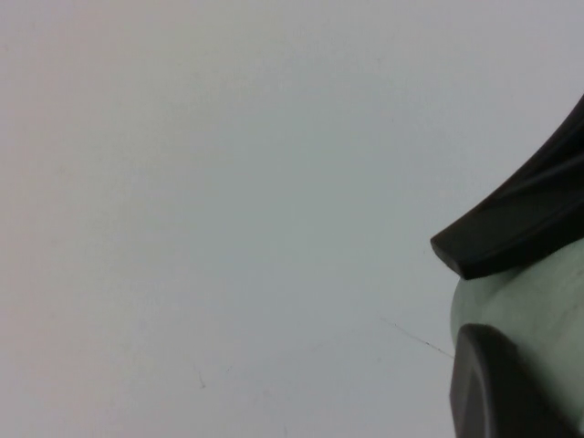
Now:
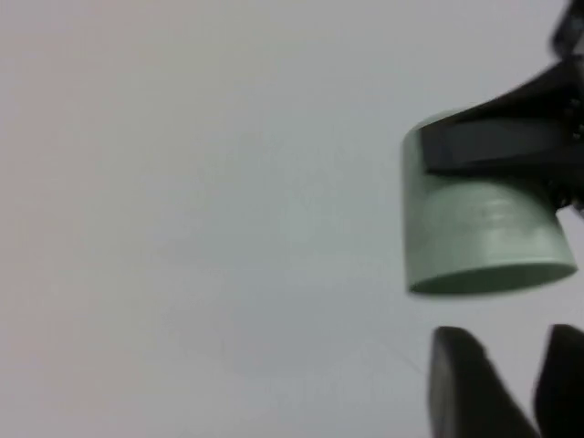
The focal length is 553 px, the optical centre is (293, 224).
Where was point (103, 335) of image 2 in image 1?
[38, 399]
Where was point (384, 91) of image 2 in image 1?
[343, 37]
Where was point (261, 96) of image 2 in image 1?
[190, 65]
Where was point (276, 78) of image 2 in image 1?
[205, 41]
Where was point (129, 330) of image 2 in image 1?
[71, 387]
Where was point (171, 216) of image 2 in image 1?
[100, 235]
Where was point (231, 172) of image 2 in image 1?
[168, 167]
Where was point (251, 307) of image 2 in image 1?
[222, 327]
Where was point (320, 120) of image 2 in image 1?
[270, 85]
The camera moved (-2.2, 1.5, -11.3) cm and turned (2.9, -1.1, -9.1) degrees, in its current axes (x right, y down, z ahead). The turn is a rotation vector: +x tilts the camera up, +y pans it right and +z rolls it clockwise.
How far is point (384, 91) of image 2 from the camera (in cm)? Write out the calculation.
Match in image 1: (343, 37)
Lens distortion: small
Without the rotation = (343, 37) rotated by (-2.9, 1.1, 9.1) degrees = (379, 78)
Disparity in y = 78 − 91 = -13 px
Pixels from centre = 78 − 224 = -146 px
Depth = (focal length × move down − pixels from centre × move ahead) / disparity = (553 × 1.5 − (-146) × (-11.3)) / (-13) = (829.5 − 1649.8) / (-13) = -820.3 / (-13) = 63.1 cm
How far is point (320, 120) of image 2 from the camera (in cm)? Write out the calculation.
Match in image 1: (270, 85)
Lens distortion: small
Without the rotation = (270, 85) rotated by (-2.9, 1.1, 9.1) degrees = (301, 113)
Disparity in x = 301 − 320 = -19 px
Pixels from centre = 301 − 293 = 8 px
Depth = (focal length × move right − pixels from centre × move ahead) / disparity = (553 × (-2.2) − 8 × (-11.3)) / (-19) = (-1216.6 − (-90.4)) / (-19) = -1126.2 / (-19) = 59.3 cm
